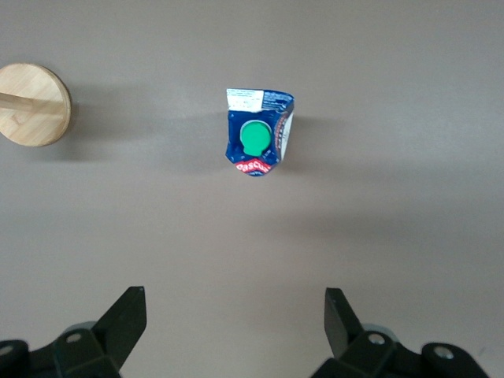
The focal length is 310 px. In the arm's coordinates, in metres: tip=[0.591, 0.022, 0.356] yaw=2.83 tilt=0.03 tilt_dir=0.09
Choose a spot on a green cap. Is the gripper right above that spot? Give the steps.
Green cap: at (256, 131)
Spot straight below the gripper: (254, 208)
Offset right in the picture ~ 0.009 m
Offset up in the picture ~ 0.108 m
Picture right, in the arm's axes = (cos(yaw), sin(yaw)) = (cos(2.83), sin(2.83)) = (-0.952, 0.307)
Picture up, in the arm's axes = (-sin(yaw), cos(yaw)) = (-0.307, -0.952)
Move = offset right * picture right + offset up * picture up = 0.009 * (-0.952, 0.307) + 0.108 * (-0.307, -0.952) = (-0.042, -0.100) m
New position = tip + move = (0.591, 0.022) + (-0.042, -0.100) = (0.549, -0.078) m
Length of the move = sqrt((-0.042)**2 + (-0.100)**2) = 0.108 m
Lined up (within 0.02 m)? 0.108 >= 0.02, so no
